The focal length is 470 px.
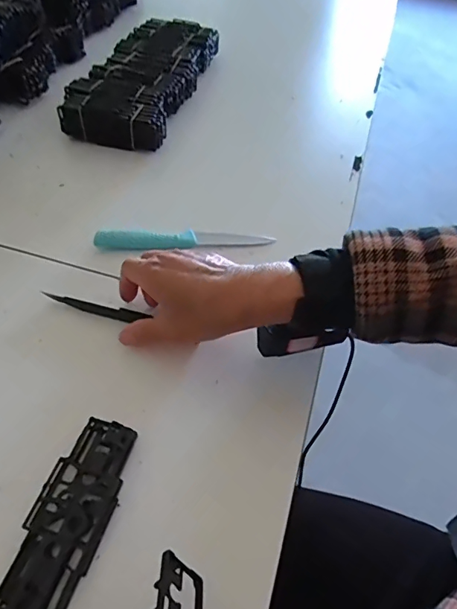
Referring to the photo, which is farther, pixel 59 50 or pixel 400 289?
pixel 59 50

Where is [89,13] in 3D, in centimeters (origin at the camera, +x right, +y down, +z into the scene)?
(-24.0, -50.4, 80.5)

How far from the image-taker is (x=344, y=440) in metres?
1.206

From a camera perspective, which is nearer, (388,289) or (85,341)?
(388,289)

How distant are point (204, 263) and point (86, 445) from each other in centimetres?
15.8

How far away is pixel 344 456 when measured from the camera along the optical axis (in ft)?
3.962

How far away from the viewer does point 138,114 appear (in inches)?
22.54

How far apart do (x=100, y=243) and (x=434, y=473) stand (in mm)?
1051

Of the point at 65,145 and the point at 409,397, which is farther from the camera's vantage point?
the point at 409,397

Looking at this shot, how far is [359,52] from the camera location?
4.563 feet

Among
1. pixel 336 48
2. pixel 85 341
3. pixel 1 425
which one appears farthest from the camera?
pixel 336 48

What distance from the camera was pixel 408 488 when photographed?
1.176 meters

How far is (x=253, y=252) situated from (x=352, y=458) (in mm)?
898

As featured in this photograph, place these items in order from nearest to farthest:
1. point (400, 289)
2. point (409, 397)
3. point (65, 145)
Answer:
point (400, 289), point (65, 145), point (409, 397)

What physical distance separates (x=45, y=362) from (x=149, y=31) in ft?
2.057

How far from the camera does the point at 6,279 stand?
43.0 cm

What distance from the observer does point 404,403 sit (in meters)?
1.143

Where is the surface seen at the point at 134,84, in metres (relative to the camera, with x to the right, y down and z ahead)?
(-0.126, -0.295, 0.624)

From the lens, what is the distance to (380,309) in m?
0.311

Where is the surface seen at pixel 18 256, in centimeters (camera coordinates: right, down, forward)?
(-20.5, -4.7, 45.4)

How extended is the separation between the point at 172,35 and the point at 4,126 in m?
0.316

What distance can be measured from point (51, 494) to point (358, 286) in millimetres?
244

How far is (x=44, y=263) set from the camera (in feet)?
1.477
